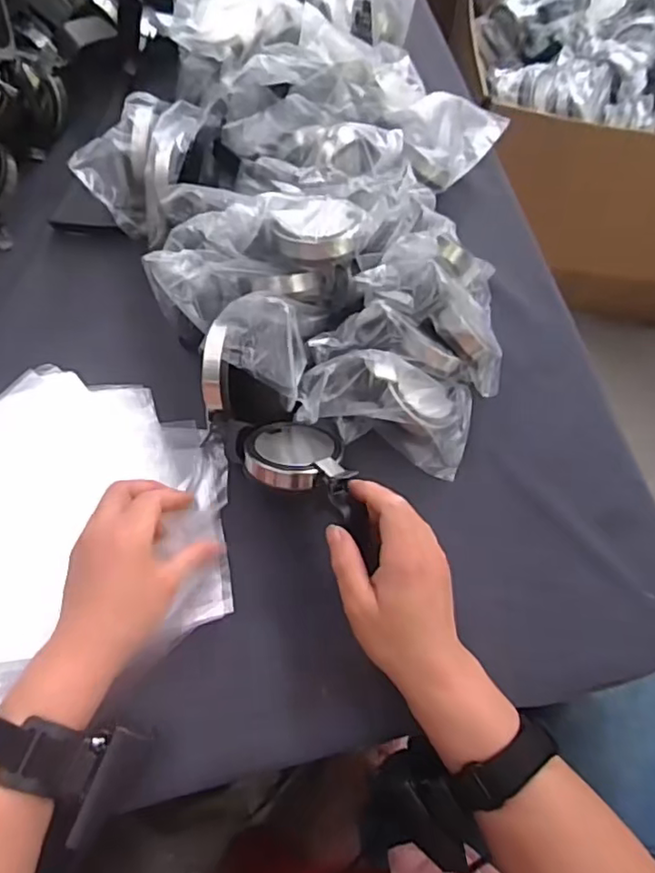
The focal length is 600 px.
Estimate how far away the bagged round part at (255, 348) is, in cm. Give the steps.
Opposite edges: (257, 292), (257, 421)
Real span ≈ 9.4 cm
Span in the image = 421 − 292 = 129 px
Depth = focal length × real span / span in the image = 600 × 9.4 / 129 = 43.7 cm
